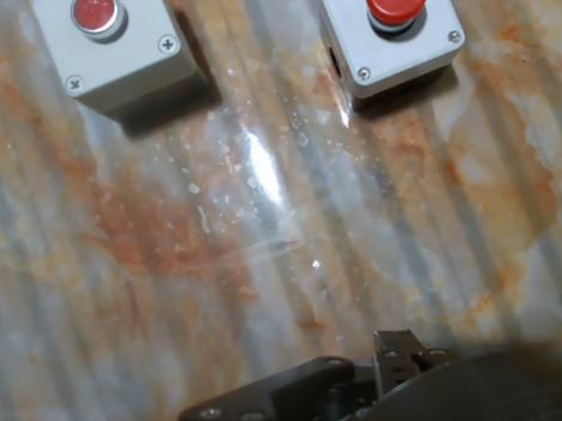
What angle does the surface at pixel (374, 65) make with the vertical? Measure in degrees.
roughly 87°

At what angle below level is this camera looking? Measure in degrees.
roughly 84°

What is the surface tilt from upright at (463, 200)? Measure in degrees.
roughly 90°

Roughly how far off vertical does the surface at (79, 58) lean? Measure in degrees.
roughly 87°

